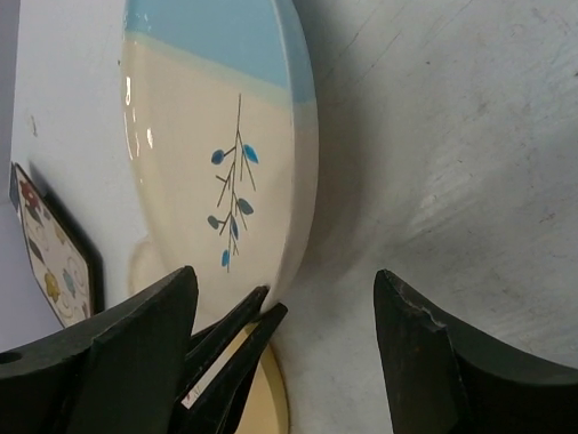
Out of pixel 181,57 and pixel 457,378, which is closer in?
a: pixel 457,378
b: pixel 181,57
a
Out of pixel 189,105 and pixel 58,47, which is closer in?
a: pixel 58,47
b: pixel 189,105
b
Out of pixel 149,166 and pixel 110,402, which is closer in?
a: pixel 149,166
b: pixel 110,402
b
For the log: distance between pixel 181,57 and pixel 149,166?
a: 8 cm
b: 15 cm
a
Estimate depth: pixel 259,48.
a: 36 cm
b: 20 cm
b
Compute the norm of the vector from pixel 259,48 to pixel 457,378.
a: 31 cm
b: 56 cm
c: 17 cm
c
